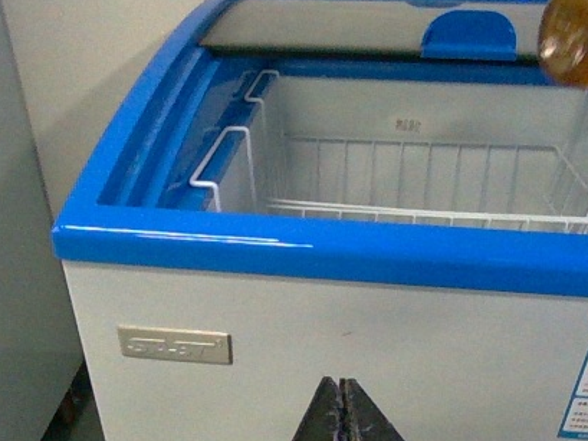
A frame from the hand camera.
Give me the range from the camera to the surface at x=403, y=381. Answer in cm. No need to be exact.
Approx. 34 centimetres.
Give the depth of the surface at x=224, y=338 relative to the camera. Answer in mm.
Approx. 336 millimetres.
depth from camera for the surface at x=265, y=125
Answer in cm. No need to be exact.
Approx. 65 centimetres.
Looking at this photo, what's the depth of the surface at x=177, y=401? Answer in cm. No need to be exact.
Approx. 37 centimetres.
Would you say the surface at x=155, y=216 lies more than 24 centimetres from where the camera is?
Yes.
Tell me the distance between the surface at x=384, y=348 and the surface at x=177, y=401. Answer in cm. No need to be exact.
Approx. 14 centimetres.
